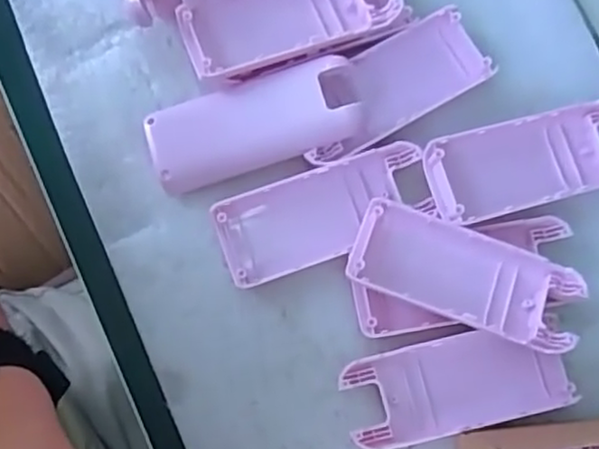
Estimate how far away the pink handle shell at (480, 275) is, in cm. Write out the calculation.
Edge pixels: (348, 254), (578, 339)
True size ≈ 11.2 cm
Size in pixels = √((578 - 348)² + (339 - 254)²) = 245 px
Focal length ≈ 700 px
Distance = focal length × true size / size in pixels = 700 × 11.2 / 245 = 32.0 cm
